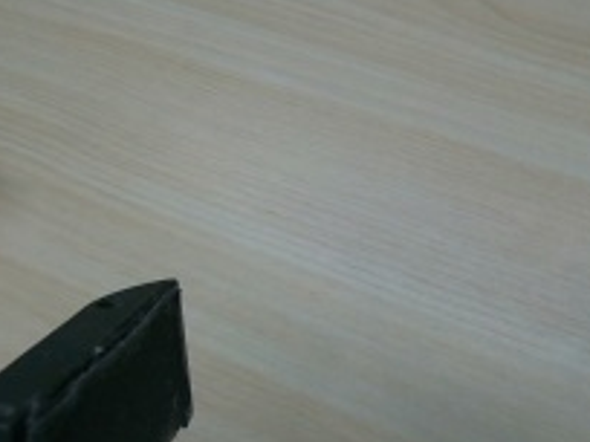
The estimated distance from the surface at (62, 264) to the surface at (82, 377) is 12 cm.
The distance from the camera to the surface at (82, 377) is 7 cm.
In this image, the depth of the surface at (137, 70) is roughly 22 cm.
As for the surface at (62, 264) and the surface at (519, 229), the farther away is the surface at (62, 264).
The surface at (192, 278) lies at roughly 17 cm from the camera.
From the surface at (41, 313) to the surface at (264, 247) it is 6 cm.
